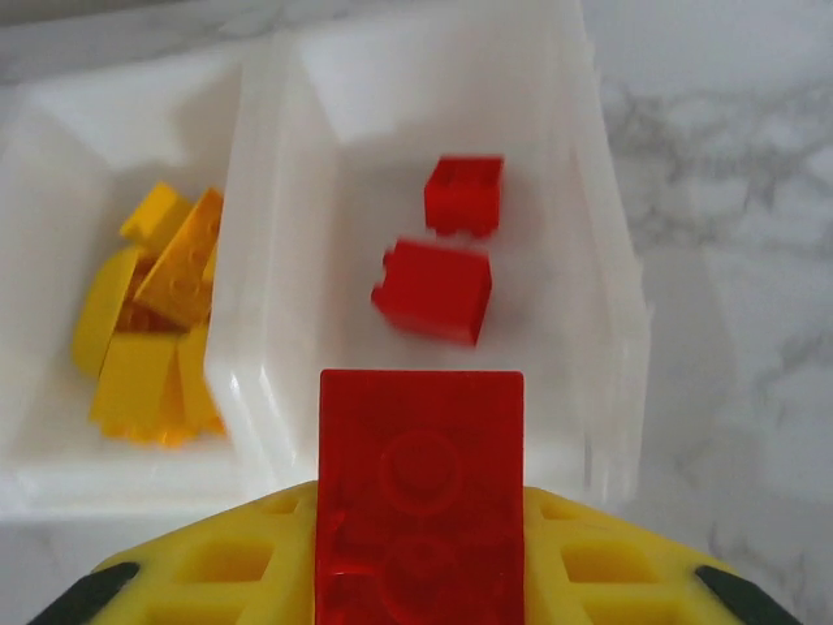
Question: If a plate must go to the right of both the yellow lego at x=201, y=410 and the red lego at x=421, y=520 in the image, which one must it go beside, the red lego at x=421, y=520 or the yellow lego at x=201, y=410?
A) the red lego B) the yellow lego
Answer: A) the red lego

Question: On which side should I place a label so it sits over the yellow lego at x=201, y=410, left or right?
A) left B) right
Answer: A) left

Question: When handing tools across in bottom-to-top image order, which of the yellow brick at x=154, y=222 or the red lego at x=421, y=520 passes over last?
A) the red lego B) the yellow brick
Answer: B) the yellow brick

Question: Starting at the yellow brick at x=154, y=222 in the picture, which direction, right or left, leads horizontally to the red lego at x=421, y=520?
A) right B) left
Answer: A) right

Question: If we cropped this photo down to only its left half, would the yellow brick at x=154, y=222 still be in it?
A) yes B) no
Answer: A) yes

